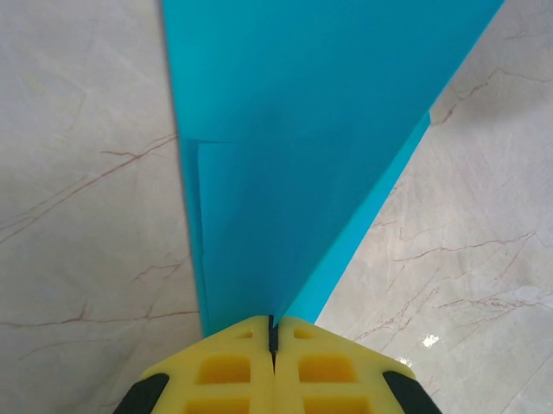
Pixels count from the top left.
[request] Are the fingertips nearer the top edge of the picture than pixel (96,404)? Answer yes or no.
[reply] Yes
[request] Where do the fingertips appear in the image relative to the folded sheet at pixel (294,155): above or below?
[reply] Below
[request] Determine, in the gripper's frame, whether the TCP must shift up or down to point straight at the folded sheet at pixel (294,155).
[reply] Up
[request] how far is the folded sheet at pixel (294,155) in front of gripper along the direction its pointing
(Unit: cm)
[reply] About 3.6 cm
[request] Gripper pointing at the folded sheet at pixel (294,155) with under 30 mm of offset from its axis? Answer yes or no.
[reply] No
